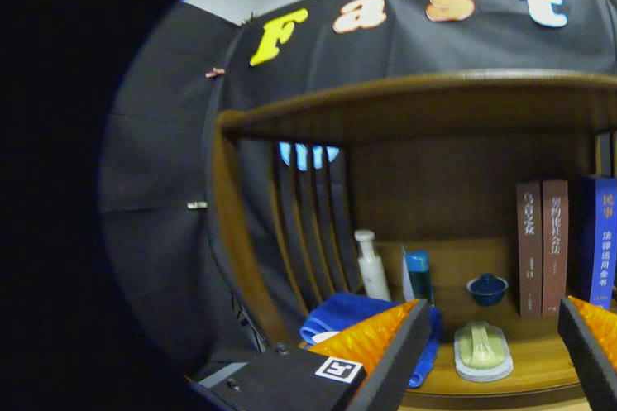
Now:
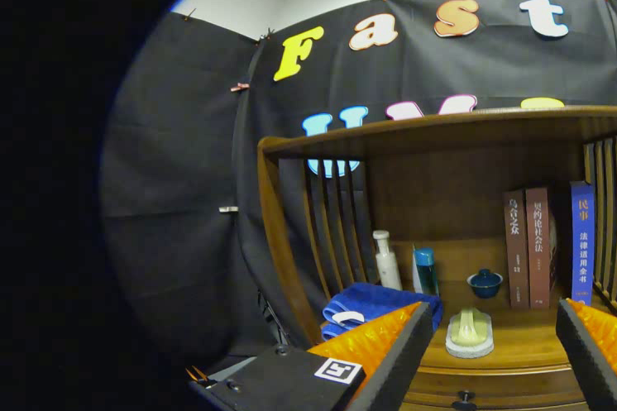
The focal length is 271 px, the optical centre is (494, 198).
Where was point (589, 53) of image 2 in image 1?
[587, 45]
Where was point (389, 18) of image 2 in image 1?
[379, 1]
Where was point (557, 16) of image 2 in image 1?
[555, 7]
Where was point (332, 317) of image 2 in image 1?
[311, 338]
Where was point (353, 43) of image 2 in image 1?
[337, 25]
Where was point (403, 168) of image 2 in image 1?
[390, 157]
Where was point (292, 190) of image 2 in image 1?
[257, 179]
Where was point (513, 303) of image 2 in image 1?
[522, 311]
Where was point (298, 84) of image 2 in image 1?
[275, 69]
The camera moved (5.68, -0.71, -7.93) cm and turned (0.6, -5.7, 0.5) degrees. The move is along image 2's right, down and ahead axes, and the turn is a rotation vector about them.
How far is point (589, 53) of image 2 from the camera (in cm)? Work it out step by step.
Same point in image 1: (587, 45)
Lens distortion: too large to triangulate
Depth: about 90.3 cm
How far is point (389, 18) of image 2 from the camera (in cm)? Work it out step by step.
Same point in image 1: (379, 1)
Lens distortion: too large to triangulate
Depth: about 87.3 cm
